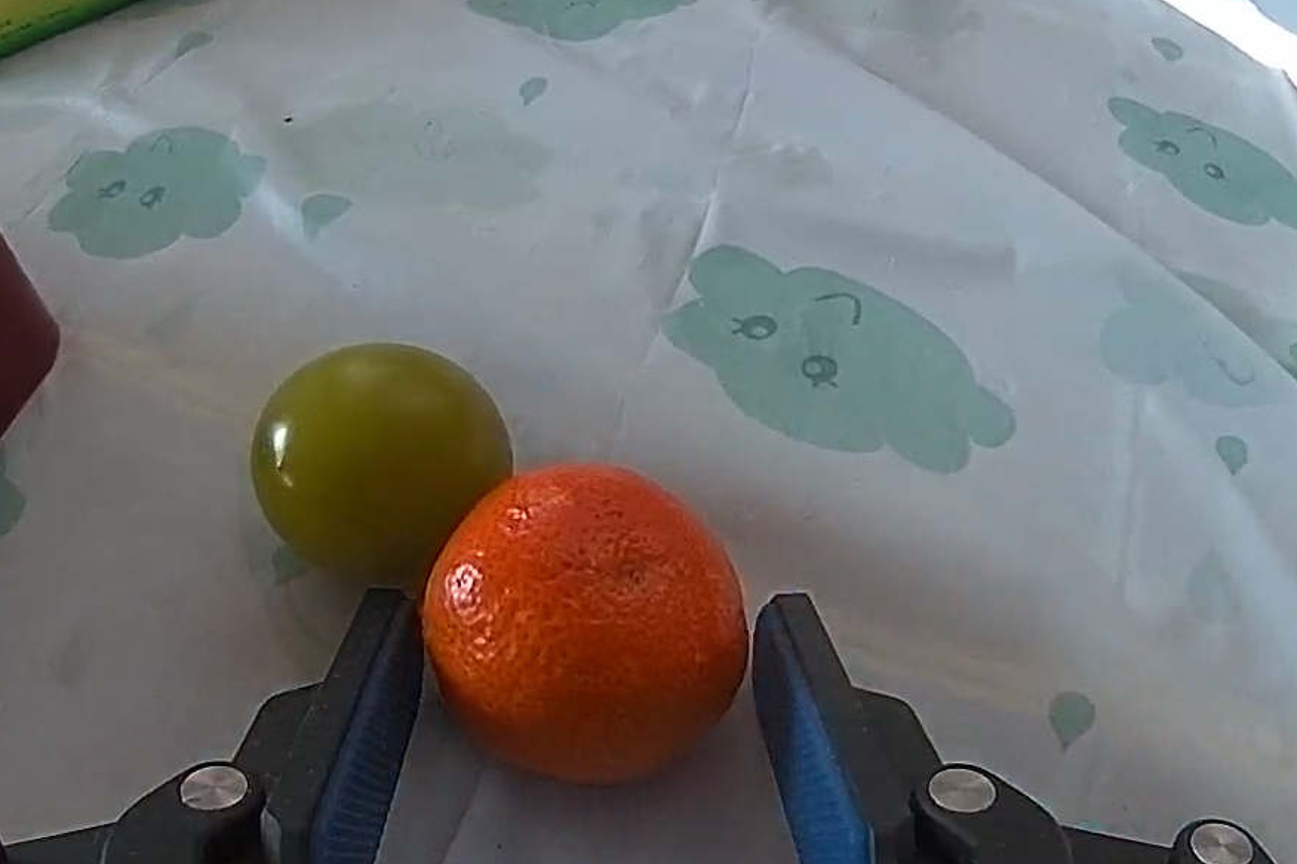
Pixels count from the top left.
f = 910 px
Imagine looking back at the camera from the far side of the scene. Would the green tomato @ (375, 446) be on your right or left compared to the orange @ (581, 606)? Right.
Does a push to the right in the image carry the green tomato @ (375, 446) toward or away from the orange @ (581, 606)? Toward.
